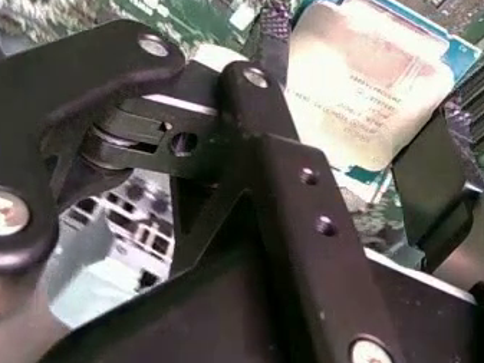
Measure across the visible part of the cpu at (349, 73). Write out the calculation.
Physical size ≈ 4.2 cm
Edge pixels: (289, 36), (426, 120)
Apparent size = sqrt((426 - 289)^2 + (120 - 36)^2) = 161 px
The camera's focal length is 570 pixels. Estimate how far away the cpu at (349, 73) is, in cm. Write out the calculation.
Depth = focal length * physical size / apparent size = 570 * 4.2 / 161 = 14.9 cm
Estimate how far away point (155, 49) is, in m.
0.10
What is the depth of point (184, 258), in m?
0.10
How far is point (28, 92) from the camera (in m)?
0.08
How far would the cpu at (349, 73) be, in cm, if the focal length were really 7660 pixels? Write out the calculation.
Depth = focal length * physical size / apparent size = 7660 * 4.2 / 161 = 199.8 cm
